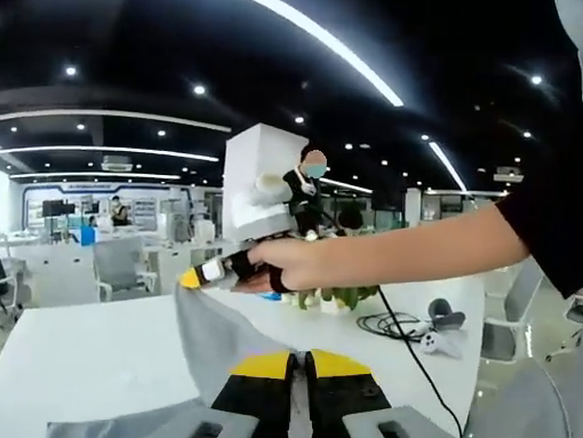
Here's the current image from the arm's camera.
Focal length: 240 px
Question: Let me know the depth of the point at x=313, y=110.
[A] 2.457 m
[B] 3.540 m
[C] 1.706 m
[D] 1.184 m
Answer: [B] 3.540 m

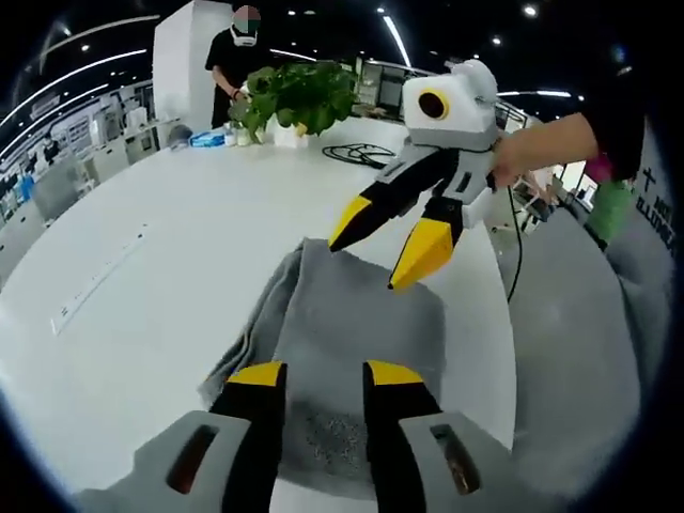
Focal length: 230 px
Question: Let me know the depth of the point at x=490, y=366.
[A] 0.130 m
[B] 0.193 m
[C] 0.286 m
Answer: [B] 0.193 m

